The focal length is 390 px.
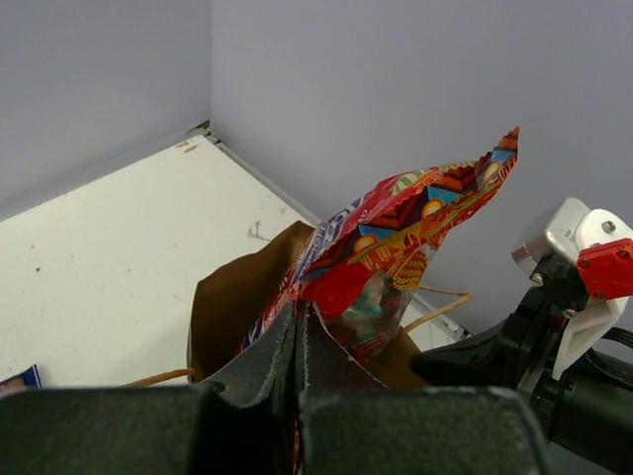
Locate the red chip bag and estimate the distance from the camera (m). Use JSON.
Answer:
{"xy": [396, 233], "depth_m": 0.137}

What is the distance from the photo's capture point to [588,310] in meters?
0.170

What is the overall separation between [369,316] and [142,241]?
53.2 cm

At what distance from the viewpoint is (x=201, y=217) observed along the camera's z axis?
25.86 inches

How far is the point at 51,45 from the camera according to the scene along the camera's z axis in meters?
0.498

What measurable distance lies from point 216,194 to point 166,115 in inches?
7.32

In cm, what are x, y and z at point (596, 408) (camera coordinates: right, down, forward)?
(13.5, 8.3, 18.8)

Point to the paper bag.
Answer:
(232,298)

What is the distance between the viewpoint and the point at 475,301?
63.9 centimetres

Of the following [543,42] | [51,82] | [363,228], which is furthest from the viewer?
[51,82]

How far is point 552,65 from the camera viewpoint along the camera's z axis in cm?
40.4

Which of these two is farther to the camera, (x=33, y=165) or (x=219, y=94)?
(x=219, y=94)

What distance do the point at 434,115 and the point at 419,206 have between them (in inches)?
16.94

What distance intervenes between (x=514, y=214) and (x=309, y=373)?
0.520 meters

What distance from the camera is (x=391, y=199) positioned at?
0.450 feet

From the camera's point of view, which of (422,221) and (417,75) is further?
(417,75)

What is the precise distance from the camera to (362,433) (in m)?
0.031

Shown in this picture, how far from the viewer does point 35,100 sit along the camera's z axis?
52.4 cm

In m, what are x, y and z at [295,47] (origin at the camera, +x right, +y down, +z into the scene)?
(-0.043, -0.299, 0.595)
